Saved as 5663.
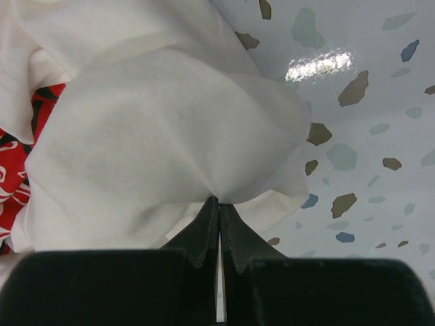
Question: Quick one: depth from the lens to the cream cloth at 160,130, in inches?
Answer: 4.8 inches

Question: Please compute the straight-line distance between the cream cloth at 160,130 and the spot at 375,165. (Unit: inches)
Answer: 5.8 inches

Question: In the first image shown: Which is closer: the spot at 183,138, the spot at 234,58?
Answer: The spot at 183,138

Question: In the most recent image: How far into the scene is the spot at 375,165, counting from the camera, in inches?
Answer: 7.3 inches

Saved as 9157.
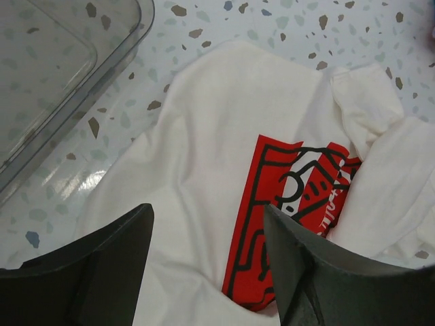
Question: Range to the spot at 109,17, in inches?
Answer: 13.4 inches

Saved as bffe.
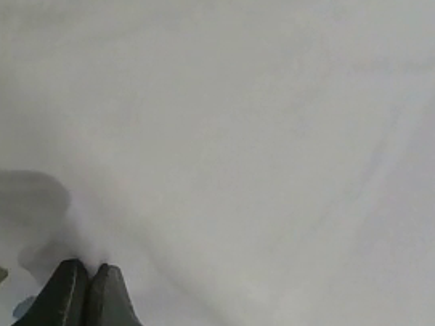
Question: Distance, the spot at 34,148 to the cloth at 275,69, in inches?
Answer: 4.1 inches

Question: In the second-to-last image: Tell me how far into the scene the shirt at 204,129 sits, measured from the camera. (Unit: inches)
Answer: 13.9 inches

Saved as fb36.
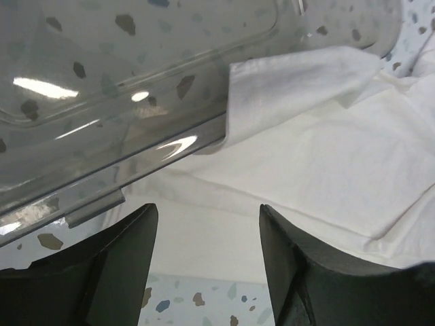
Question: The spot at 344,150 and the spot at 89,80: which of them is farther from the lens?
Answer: The spot at 344,150

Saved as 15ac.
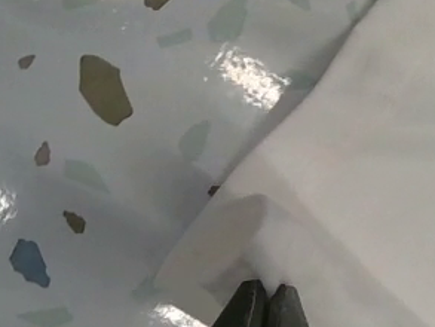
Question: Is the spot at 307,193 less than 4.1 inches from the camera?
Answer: No

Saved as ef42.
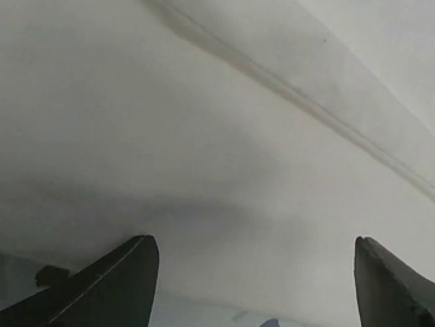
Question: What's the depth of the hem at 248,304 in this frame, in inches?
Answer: 7.4 inches

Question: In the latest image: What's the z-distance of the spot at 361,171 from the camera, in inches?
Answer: 7.8 inches

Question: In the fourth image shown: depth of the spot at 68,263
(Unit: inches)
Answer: 2.7 inches

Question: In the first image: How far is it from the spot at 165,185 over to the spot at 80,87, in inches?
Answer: 2.2 inches

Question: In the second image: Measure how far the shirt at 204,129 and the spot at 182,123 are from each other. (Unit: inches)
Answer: 1.2 inches

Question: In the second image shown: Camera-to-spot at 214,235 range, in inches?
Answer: 13.5 inches

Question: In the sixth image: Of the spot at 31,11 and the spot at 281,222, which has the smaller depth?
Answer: The spot at 31,11

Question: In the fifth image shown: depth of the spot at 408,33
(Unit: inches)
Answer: 7.4 inches

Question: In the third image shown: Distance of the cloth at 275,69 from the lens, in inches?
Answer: 10.3 inches

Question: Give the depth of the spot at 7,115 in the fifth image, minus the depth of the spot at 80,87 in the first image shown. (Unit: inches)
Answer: 2.0 inches

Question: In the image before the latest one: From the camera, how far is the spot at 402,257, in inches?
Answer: 7.7 inches

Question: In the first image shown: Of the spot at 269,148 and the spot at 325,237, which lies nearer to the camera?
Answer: The spot at 269,148

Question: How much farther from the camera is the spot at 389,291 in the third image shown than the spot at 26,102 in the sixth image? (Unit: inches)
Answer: 8.5 inches

